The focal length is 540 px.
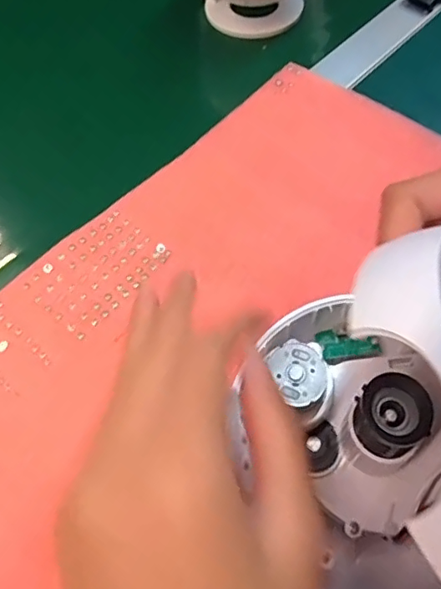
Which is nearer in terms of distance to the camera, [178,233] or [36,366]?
[36,366]

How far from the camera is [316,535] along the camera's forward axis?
15.3cm

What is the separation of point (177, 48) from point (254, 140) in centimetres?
33.8

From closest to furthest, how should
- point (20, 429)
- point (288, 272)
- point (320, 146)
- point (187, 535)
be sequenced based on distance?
point (187, 535), point (20, 429), point (288, 272), point (320, 146)

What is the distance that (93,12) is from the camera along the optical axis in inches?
25.12

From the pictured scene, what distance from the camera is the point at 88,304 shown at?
13.53 inches

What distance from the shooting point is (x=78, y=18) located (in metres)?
0.633

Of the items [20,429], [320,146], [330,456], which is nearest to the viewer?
[330,456]

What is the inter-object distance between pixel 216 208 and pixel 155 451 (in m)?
0.243

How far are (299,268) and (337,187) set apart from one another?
0.070 metres

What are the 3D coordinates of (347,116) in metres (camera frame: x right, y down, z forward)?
(0.098, -0.136, 0.397)

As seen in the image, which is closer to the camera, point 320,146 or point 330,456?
point 330,456

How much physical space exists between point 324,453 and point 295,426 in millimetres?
67

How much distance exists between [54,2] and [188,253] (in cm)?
46.1

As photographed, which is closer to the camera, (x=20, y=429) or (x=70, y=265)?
(x=20, y=429)

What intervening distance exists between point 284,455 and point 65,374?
19.6 cm

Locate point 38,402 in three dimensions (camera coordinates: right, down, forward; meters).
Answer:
(-0.100, 0.057, 0.320)

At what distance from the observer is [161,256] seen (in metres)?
0.355

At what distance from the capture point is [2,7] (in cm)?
60.3

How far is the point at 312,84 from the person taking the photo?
0.413 metres

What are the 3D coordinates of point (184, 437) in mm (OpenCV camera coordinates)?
(-9, 35, 147)

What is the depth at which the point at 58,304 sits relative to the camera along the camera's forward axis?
34.5cm

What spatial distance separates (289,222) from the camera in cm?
36.3
